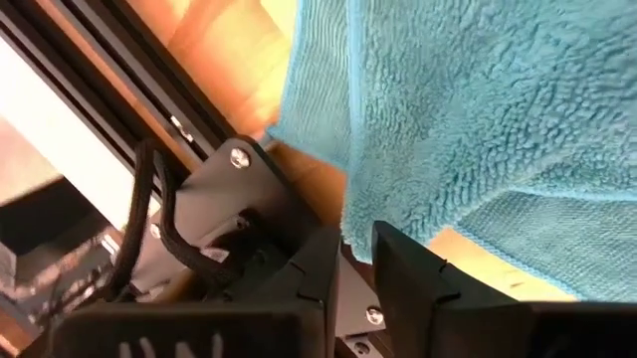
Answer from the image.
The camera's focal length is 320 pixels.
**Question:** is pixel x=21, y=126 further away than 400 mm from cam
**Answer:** Nope

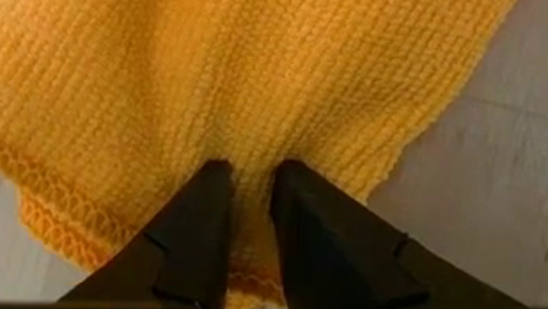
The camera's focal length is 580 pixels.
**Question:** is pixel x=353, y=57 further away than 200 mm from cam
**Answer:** Nope

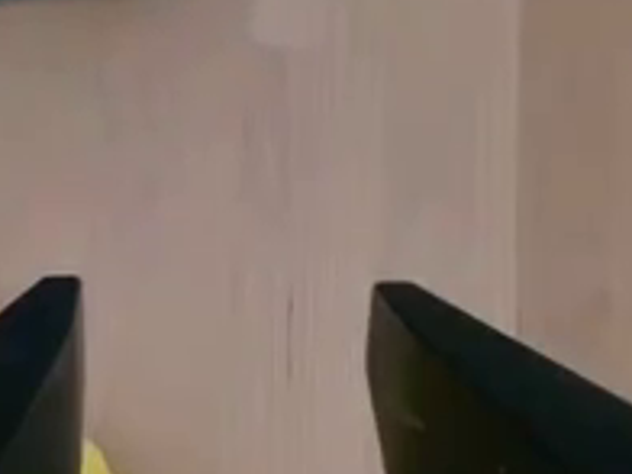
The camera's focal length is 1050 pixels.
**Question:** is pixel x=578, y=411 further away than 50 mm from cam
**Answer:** Yep

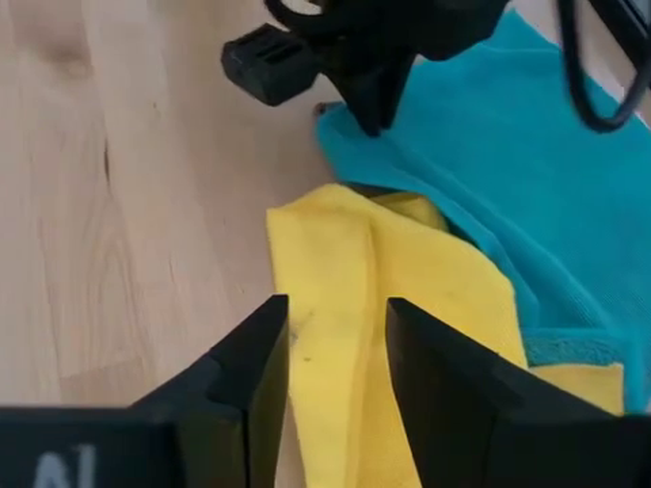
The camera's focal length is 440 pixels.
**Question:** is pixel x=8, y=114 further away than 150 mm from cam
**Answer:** Yep

